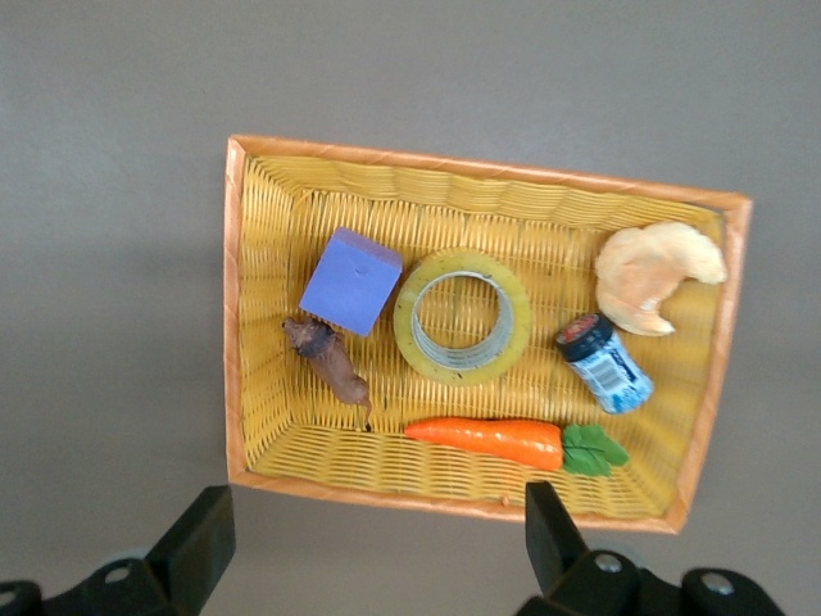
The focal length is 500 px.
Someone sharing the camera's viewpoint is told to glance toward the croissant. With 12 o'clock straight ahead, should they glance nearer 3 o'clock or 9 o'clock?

3 o'clock

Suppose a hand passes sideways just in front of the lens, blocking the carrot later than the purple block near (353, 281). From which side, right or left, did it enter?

left

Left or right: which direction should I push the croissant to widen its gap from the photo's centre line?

right

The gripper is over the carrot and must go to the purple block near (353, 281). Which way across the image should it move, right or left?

left

